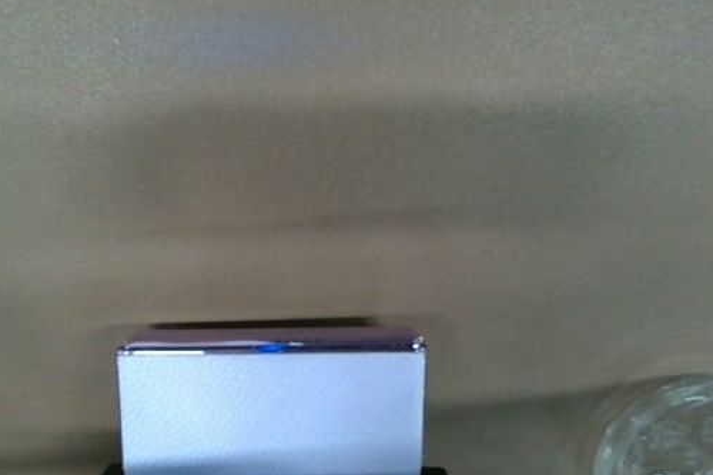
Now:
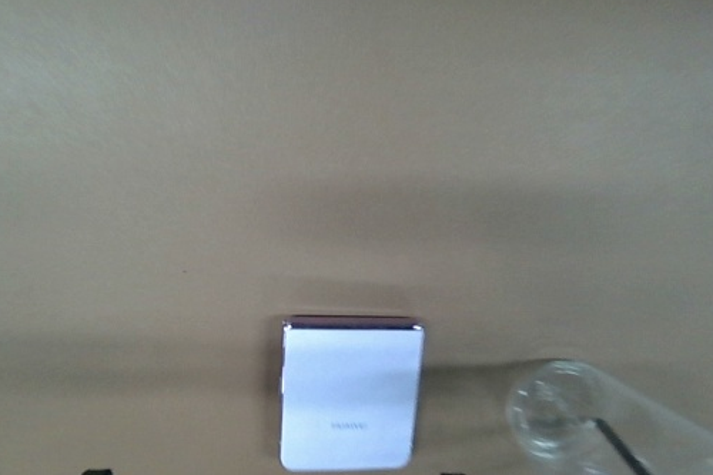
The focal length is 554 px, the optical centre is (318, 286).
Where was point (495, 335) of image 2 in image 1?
[578, 340]
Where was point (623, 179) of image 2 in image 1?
out of view
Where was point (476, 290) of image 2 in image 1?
[544, 253]
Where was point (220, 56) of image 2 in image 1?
out of view
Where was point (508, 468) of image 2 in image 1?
out of view
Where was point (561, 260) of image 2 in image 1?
[711, 185]
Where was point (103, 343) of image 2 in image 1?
out of view
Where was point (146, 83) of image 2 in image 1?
out of view
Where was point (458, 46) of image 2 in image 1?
out of view
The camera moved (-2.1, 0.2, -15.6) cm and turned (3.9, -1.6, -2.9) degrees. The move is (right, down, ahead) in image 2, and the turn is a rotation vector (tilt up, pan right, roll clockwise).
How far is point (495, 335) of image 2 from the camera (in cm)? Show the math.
Same point in image 1: (578, 340)
Lens distortion: small
With the camera's turn undone = (578, 340) rotated by (-3.9, 1.6, 2.9) degrees = (596, 393)
Disparity in x = 596 - 495 = 101 px
Pixels from centre = 596 - 318 = 278 px
Depth = (focal length × move right - pixels from centre × move ahead) / disparity = (554 × (-2.1) - 278 × (-15.6)) / 101 = (-1163.4 - (-4336.8)) / 101 = 3173.4 / 101 = 31.4 cm
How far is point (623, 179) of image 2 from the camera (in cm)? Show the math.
Same point in image 1: out of view, so can't triangulate
Depth by eye ≈ 29.5 cm
